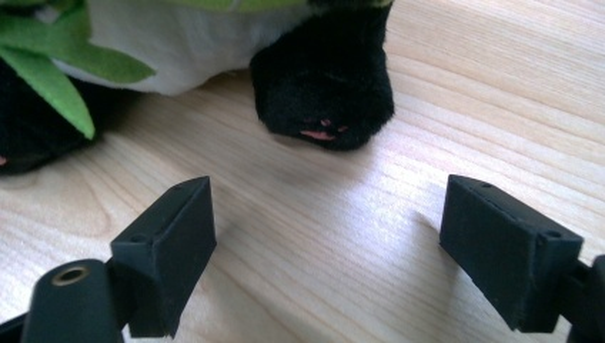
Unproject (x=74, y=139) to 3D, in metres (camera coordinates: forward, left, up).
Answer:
(0.116, 0.086, 0.012)

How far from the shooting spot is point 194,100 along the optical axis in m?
0.13

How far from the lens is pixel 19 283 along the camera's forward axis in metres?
0.10

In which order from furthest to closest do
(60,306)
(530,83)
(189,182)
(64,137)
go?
1. (530,83)
2. (64,137)
3. (189,182)
4. (60,306)

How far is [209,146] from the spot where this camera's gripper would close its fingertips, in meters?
0.05

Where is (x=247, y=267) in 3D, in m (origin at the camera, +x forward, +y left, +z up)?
(0.101, 0.018, -0.031)

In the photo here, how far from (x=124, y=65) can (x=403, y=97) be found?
10.7 cm

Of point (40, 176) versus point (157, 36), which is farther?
point (40, 176)

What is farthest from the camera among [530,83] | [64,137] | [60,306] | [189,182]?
[530,83]

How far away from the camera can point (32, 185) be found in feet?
0.38

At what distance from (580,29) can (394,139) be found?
4.93 inches

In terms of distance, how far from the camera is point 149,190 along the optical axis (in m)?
0.11

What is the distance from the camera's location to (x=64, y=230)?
106 millimetres

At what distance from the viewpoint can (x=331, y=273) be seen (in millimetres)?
100

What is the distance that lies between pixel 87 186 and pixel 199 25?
0.242 ft

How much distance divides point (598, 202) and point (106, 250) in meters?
0.17

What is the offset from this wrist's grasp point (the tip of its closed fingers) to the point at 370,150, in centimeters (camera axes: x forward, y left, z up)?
(1.0, -1.8, 1.5)

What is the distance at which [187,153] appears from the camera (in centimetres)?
12.1

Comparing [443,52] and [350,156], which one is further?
[443,52]

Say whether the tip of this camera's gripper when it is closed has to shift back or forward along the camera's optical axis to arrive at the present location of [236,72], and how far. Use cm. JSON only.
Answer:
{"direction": "forward", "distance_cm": 3.0}

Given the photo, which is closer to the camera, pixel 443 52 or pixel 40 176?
pixel 40 176

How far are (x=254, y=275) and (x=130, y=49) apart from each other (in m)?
0.08

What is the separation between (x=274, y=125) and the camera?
0.11m

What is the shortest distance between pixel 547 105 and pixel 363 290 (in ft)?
0.38

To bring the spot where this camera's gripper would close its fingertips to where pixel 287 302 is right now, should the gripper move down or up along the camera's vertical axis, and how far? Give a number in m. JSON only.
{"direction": "down", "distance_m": 0.034}

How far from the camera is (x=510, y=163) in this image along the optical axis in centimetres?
12.1

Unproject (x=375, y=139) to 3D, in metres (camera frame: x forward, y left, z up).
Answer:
(0.125, -0.030, 0.013)
